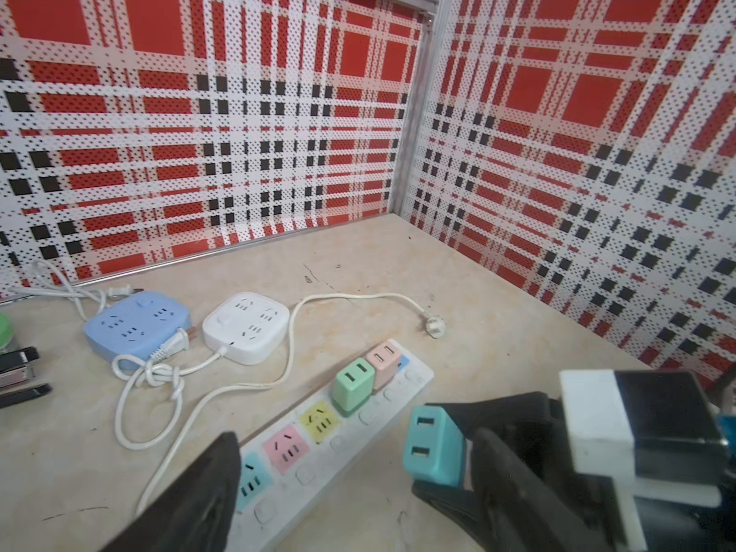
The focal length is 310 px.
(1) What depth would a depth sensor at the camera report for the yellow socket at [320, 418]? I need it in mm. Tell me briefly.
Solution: About 332 millimeters from the camera.
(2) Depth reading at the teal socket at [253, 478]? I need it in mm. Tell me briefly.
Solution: It's about 277 millimeters away.
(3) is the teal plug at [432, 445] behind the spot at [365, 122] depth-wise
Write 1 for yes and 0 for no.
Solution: 0
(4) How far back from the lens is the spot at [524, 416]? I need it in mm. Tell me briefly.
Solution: About 202 millimeters from the camera.
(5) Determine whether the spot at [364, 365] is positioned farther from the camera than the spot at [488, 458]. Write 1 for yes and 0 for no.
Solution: 1
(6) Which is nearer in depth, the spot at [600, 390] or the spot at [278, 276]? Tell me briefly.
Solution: The spot at [600, 390], I think.
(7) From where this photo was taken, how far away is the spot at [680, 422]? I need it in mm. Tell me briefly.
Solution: Roughly 113 millimeters.
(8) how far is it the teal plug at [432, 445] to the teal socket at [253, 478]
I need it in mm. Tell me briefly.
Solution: About 180 millimeters apart.
